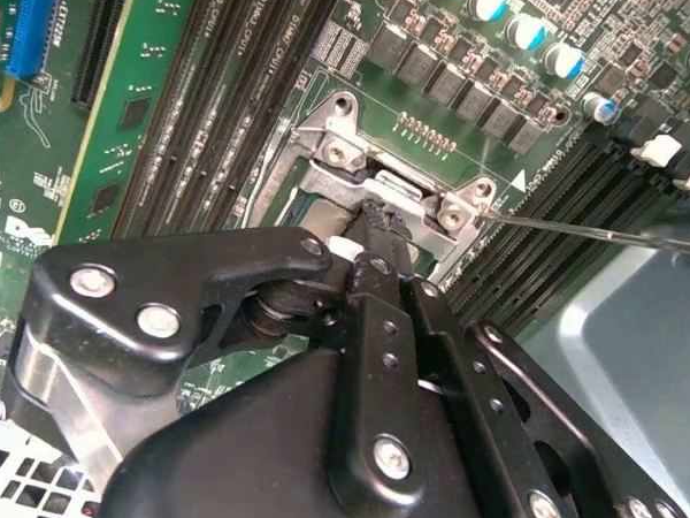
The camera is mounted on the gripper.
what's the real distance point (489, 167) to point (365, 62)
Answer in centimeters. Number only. 5.4
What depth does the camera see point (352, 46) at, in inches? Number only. 5.2
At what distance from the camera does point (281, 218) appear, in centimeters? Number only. 15.9
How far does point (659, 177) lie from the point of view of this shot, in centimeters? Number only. 14.1
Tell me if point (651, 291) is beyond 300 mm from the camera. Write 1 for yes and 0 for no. 0
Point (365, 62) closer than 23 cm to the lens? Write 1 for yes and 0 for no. 1
